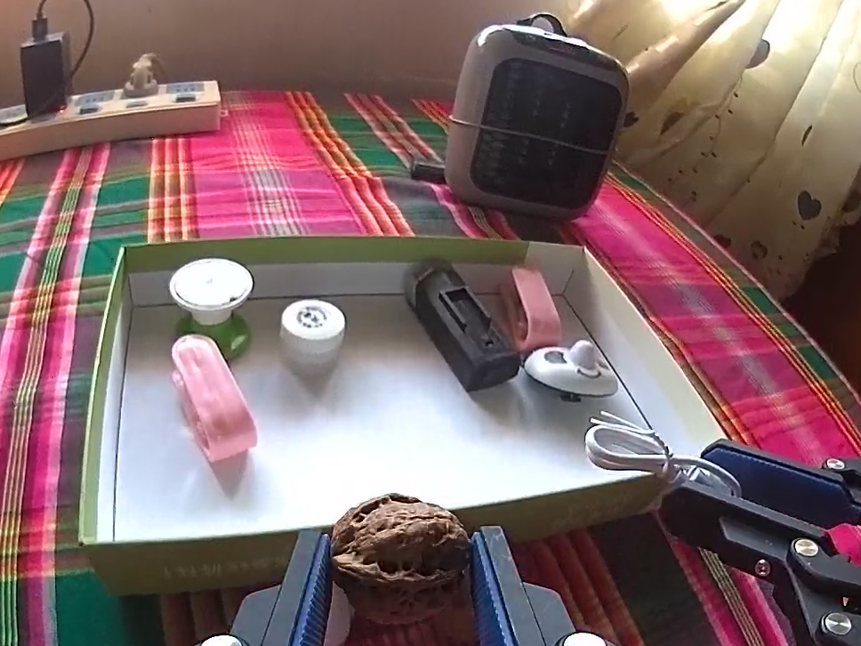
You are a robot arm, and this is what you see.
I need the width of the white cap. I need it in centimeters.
Approximately 2.6 centimeters
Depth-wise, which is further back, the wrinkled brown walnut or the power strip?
The power strip
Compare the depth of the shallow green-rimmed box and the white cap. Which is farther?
The white cap
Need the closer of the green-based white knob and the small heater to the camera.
The green-based white knob
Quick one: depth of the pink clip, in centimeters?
Approximately 18.3 centimeters
